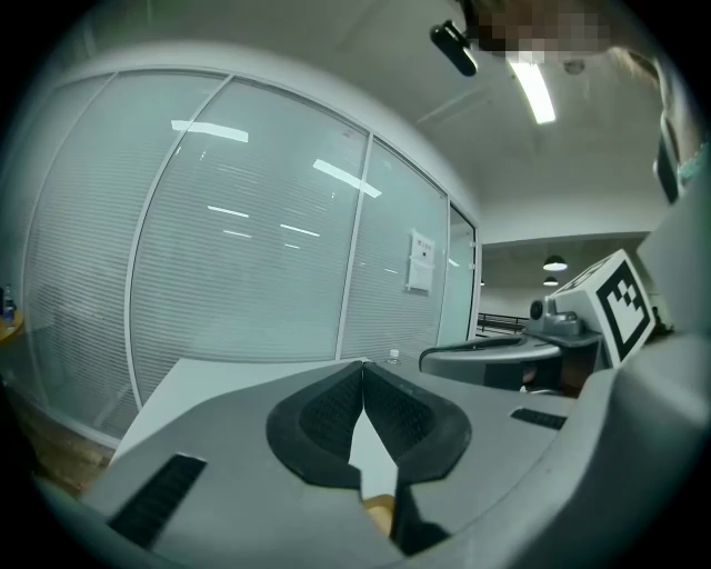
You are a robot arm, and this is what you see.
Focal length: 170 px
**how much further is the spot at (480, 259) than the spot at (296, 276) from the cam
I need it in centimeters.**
131.7 cm.

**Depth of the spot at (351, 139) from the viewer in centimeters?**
96.5 cm.

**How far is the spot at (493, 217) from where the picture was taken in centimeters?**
200.0 cm.

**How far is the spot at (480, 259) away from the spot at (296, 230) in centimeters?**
249.1 cm.

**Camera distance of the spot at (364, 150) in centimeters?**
102.8 cm.

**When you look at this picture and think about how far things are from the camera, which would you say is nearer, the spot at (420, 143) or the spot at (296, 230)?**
The spot at (296, 230).

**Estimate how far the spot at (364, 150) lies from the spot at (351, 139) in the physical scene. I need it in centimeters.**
12.4 cm.

